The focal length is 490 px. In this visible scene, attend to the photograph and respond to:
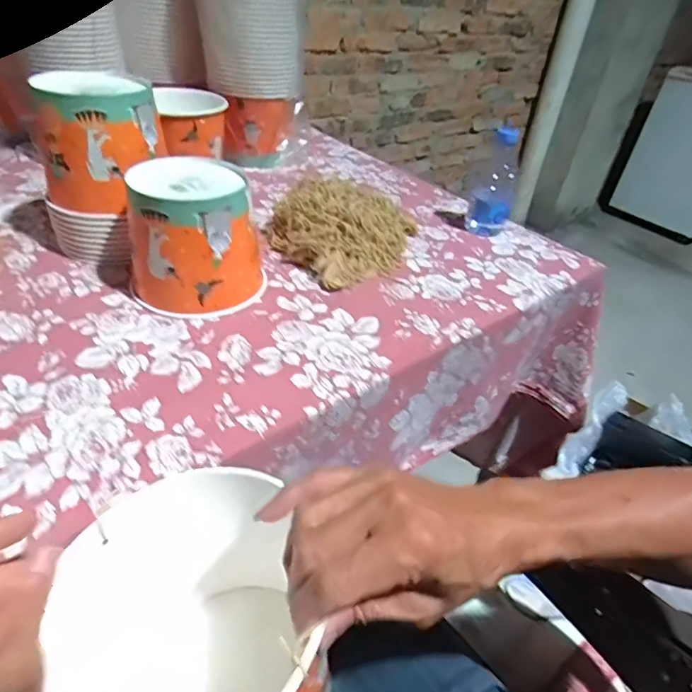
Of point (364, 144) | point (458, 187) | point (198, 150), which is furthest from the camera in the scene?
point (458, 187)

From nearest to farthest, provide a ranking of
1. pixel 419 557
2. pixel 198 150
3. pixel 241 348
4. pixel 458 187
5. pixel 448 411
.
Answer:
pixel 419 557 < pixel 241 348 < pixel 448 411 < pixel 198 150 < pixel 458 187

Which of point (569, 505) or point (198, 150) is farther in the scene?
point (198, 150)

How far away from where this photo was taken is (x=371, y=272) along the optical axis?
657 mm

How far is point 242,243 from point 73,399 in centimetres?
23.8

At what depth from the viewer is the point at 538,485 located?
316 millimetres

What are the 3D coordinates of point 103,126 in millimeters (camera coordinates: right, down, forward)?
(-274, -248, 549)

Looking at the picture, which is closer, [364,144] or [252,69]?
[252,69]

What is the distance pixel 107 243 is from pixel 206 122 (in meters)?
0.290

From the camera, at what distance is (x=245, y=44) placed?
2.686ft

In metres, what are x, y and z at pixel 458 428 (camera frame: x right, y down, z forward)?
(0.165, 0.120, 0.709)

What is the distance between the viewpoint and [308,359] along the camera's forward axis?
520mm

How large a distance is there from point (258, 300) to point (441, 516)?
16.05 inches

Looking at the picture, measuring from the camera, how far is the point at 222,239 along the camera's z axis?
0.529 metres

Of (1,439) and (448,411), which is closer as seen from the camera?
(1,439)

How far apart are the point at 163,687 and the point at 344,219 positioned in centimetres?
53.0

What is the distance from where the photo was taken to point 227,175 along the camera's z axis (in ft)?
1.849

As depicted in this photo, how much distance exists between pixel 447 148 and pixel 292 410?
6.564ft

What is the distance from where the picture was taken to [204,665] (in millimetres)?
341

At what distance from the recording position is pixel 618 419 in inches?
31.04

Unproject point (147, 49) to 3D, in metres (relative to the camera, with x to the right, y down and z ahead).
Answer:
(-0.356, -0.531, 0.873)

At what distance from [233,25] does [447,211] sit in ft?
1.537

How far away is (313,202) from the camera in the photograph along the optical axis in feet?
2.246
